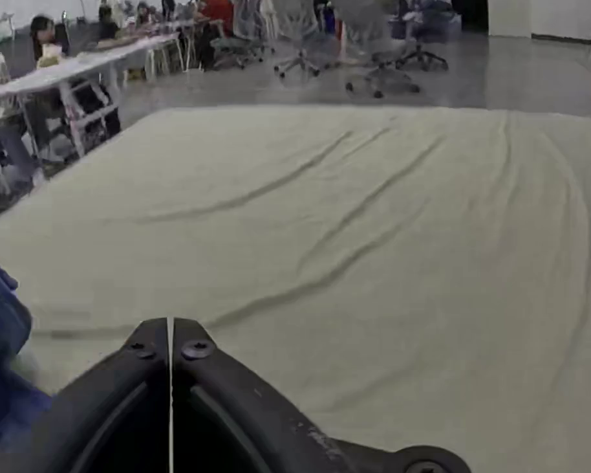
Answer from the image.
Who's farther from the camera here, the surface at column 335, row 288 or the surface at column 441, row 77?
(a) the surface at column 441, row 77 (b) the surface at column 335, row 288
(a)
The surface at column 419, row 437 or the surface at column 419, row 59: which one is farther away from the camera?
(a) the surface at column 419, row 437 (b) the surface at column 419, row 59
(b)
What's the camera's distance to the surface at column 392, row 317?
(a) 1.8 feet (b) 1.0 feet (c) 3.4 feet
(a)
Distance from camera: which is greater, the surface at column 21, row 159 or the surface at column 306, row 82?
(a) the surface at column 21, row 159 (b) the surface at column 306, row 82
(b)
